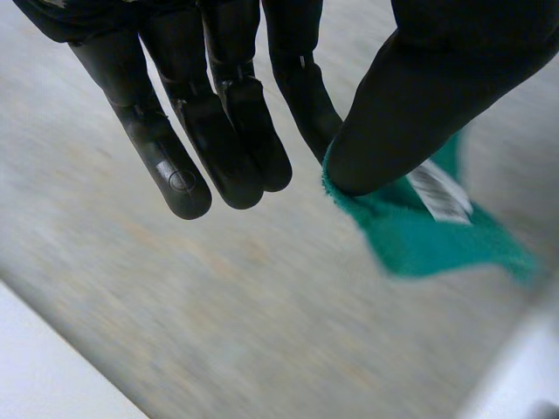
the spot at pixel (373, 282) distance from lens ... 55 centimetres
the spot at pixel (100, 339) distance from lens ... 59 centimetres
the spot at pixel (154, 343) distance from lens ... 57 centimetres
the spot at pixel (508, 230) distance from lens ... 54 centimetres
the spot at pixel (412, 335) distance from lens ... 53 centimetres
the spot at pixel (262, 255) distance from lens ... 57 centimetres
